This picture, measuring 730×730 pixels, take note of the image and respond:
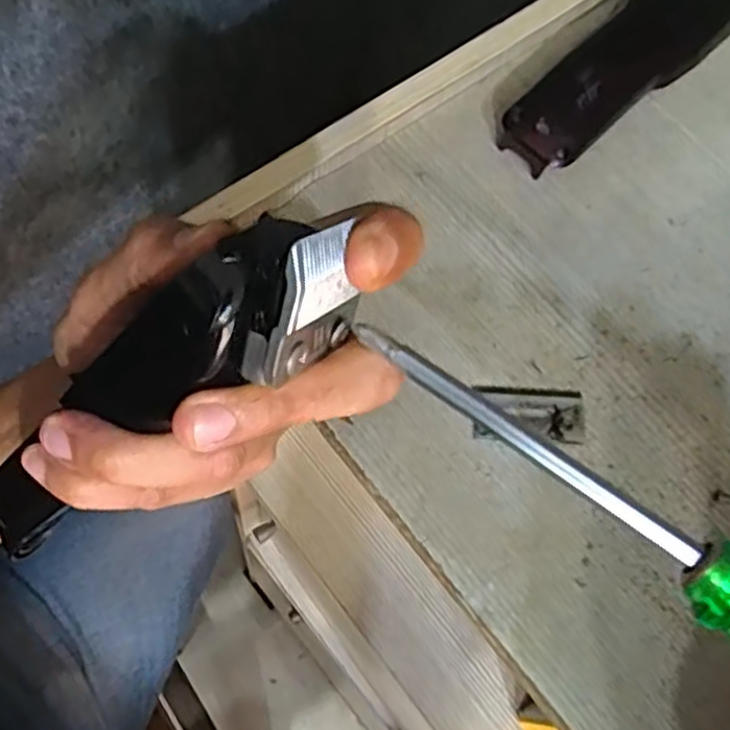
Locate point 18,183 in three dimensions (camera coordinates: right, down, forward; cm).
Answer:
(-24.6, -12.9, 53.3)

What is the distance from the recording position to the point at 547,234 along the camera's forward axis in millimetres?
326

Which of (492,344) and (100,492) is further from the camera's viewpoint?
(492,344)

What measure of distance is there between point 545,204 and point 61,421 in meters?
0.217

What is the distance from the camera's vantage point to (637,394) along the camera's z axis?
0.299 metres

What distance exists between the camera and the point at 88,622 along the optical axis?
531mm

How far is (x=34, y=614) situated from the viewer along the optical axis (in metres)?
0.513

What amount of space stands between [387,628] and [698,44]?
1.242ft

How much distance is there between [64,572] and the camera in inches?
21.34

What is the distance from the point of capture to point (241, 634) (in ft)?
3.552

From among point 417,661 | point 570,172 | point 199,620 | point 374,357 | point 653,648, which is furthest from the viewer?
point 199,620

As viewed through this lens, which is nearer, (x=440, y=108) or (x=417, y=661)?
(x=440, y=108)

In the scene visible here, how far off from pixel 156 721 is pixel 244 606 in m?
0.493

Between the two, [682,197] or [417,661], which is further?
[417,661]

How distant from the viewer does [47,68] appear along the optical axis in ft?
1.590

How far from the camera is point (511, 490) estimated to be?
0.916 ft

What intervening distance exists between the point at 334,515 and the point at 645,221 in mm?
300

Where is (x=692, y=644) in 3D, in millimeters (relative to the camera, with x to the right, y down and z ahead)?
(109, 94, 264)

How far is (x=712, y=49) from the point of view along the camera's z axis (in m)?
0.366

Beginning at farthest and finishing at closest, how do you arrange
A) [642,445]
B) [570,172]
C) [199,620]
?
[199,620] → [570,172] → [642,445]

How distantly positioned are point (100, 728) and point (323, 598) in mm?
306

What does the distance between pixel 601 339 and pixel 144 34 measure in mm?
385

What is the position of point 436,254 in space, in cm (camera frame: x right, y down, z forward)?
(2.7, -4.3, 31.5)
